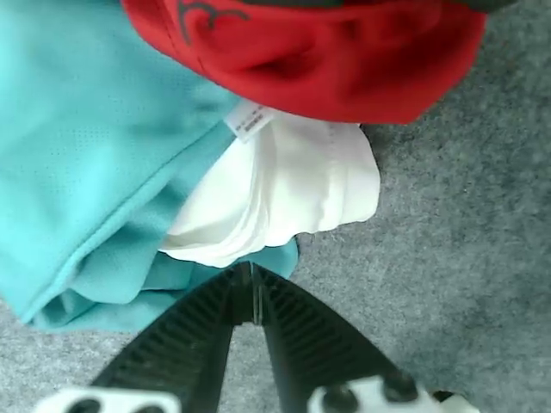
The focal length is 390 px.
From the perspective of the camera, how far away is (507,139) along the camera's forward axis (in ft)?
0.638

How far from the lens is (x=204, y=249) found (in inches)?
6.38

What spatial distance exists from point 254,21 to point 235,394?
23.1 centimetres

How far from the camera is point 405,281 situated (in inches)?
8.76

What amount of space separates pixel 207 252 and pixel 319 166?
59 mm

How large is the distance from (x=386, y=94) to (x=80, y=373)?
9.67 inches

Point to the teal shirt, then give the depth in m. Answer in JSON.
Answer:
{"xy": [77, 172], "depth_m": 0.122}

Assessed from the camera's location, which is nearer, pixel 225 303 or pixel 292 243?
pixel 225 303

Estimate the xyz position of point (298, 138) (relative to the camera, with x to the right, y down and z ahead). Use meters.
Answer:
(0.010, -0.027, 0.154)

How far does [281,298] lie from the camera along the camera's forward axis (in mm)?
113

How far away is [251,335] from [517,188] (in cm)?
17.0

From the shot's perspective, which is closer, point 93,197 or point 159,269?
point 93,197

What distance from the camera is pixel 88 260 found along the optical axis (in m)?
0.126

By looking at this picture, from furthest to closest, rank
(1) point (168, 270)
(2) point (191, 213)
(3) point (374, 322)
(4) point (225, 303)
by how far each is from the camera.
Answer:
(3) point (374, 322) → (1) point (168, 270) → (2) point (191, 213) → (4) point (225, 303)

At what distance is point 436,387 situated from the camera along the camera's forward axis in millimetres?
250

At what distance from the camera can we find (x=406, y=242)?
21.4 centimetres

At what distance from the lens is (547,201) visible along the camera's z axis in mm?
207

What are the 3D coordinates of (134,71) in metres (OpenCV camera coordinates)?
(-0.045, -0.044, 0.125)
